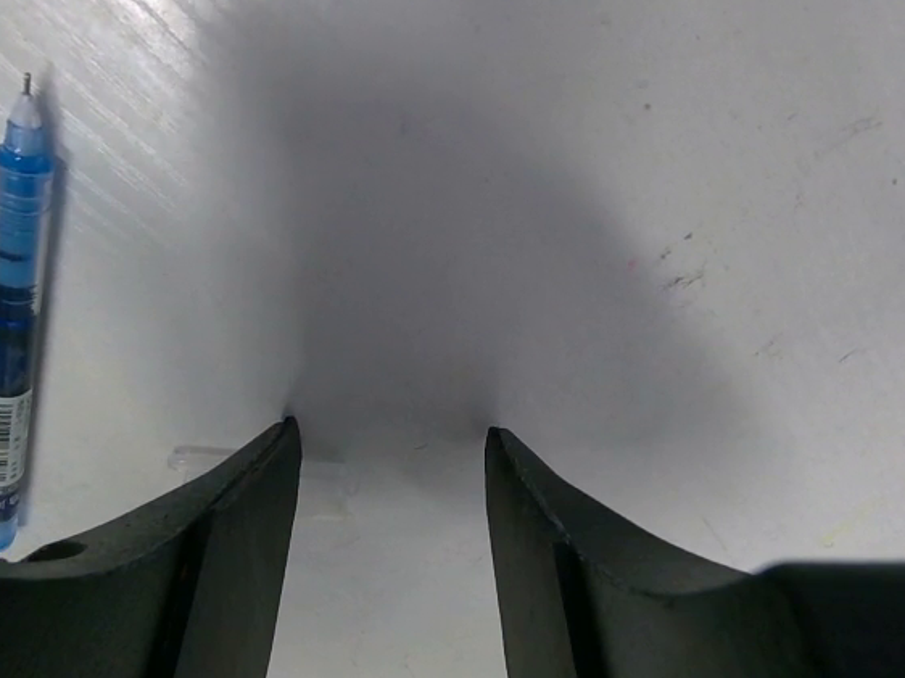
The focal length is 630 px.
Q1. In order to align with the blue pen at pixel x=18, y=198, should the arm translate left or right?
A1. Left.

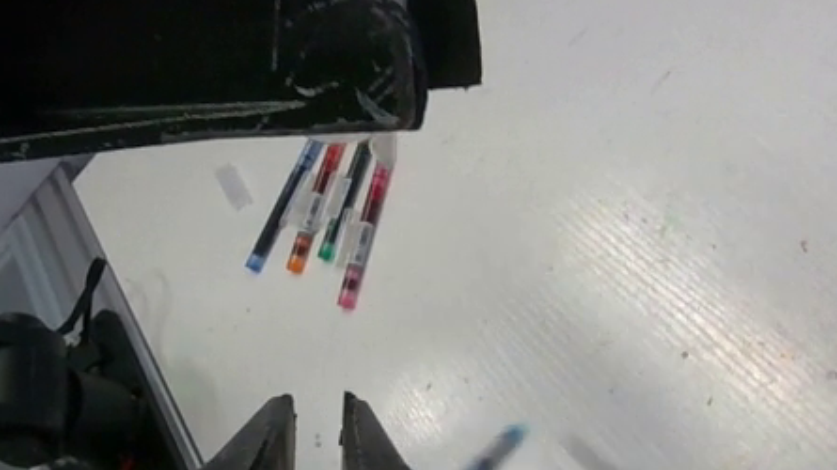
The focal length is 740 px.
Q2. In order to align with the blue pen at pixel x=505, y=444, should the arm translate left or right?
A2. Right.

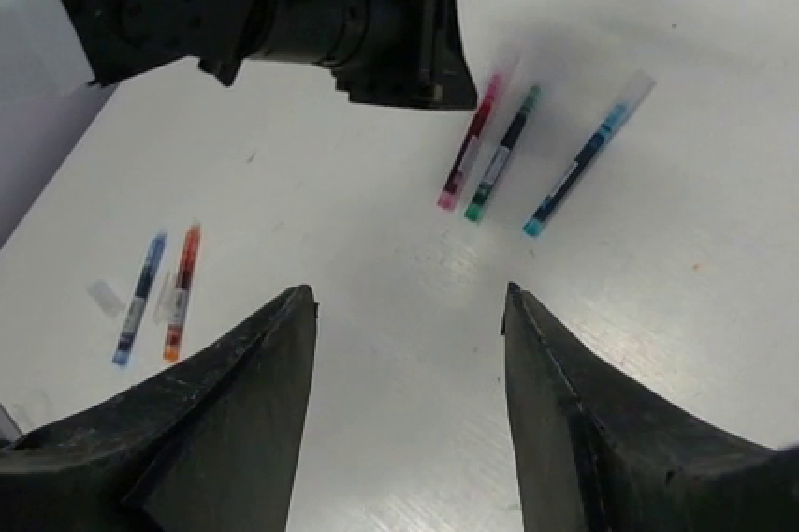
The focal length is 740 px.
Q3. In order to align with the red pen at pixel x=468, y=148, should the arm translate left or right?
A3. Right.

